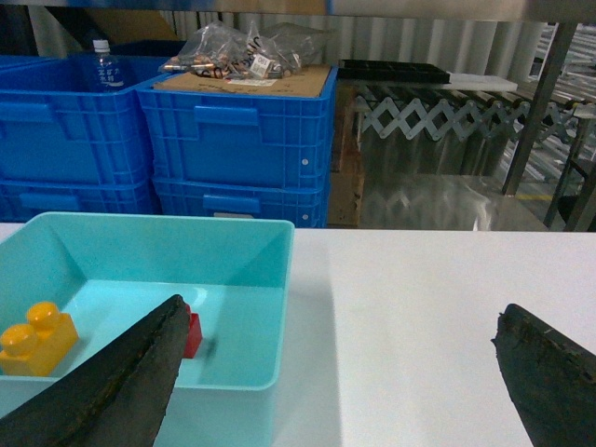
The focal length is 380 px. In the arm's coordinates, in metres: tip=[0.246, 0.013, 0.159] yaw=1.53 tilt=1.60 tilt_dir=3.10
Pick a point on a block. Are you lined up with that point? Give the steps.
Block: at (35, 345)
Going straight down, the gripper lands: below the image
Offset right in the image ≈ -0.256 m
Offset up in the image ≈ 0.170 m
Image right, in the arm's axes = (cos(yaw), sin(yaw)) = (cos(1.53), sin(1.53)) = (0.041, 0.999)
Image up, in the arm's axes = (-sin(yaw), cos(yaw)) = (-0.999, 0.041)
Move = offset right * image right + offset up * image up = -0.256 * (0.041, 0.999) + 0.170 * (-0.999, 0.041) = (-0.180, -0.249) m
Target = tip + move = (0.246, 0.013) + (-0.180, -0.249) = (0.066, -0.236) m
Length of the move = sqrt((-0.180)^2 + (-0.249)^2) = 0.307 m
Lined up (within 0.02 m)? 0.307 >= 0.02, so no
